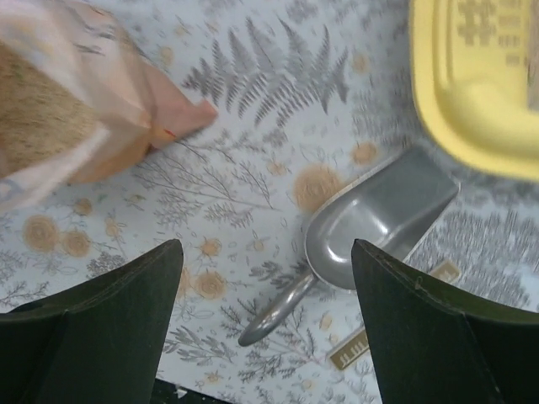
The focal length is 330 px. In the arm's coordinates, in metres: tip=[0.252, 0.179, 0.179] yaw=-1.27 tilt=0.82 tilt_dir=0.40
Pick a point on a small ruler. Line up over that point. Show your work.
Small ruler: pixel (350, 349)
Where the gripper would land: (288, 214)
Gap right in the image ≈ 0.059 m
Gap up in the image ≈ -0.129 m
Image right, in the arm's axes = (cos(yaw), sin(yaw)) = (cos(-1.27), sin(-1.27)) = (0.296, -0.955)
Image up, in the arm's axes = (-sin(yaw), cos(yaw)) = (0.955, 0.296)
Move = gap right × image right + gap up × image up = 0.059 × (0.296, -0.955) + (-0.129) × (0.955, 0.296) = (-0.106, -0.095) m
New position = tip + move = (0.252, 0.179) + (-0.106, -0.095) = (0.146, 0.084) m
Distance to move = √((-0.106)² + (-0.095)²) = 0.142 m
Lined up already (within 0.02 m)? 0.142 ≥ 0.02, so no
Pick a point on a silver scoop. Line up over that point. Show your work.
Silver scoop: pixel (388, 208)
Where the gripper would land: (288, 214)
Gap right in the image ≈ 0.091 m
Gap up in the image ≈ 0.006 m
Image right, in the arm's axes = (cos(yaw), sin(yaw)) = (cos(-1.27), sin(-1.27)) = (0.296, -0.955)
Image up, in the arm's axes = (-sin(yaw), cos(yaw)) = (0.955, 0.296)
Move = gap right × image right + gap up × image up = 0.091 × (0.296, -0.955) + 0.006 × (0.955, 0.296) = (0.033, -0.085) m
New position = tip + move = (0.252, 0.179) + (0.033, -0.085) = (0.285, 0.094) m
Distance to move = √(0.033² + (-0.085)²) = 0.091 m
Lined up already (within 0.02 m)? 0.091 ≥ 0.02, so no
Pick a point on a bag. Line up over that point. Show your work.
Bag: pixel (72, 42)
Where the gripper would land: (288, 214)
Gap right in the image ≈ -0.098 m
Gap up in the image ≈ 0.099 m
Image right, in the arm's axes = (cos(yaw), sin(yaw)) = (cos(-1.27), sin(-1.27)) = (0.296, -0.955)
Image up, in the arm's axes = (-sin(yaw), cos(yaw)) = (0.955, 0.296)
Move = gap right × image right + gap up × image up = -0.098 × (0.296, -0.955) + 0.099 × (0.955, 0.296) = (0.066, 0.123) m
New position = tip + move = (0.252, 0.179) + (0.066, 0.123) = (0.318, 0.302) m
Distance to move = √(0.066² + 0.123²) = 0.140 m
Lined up already (within 0.02 m)? 0.140 ≥ 0.02, so no
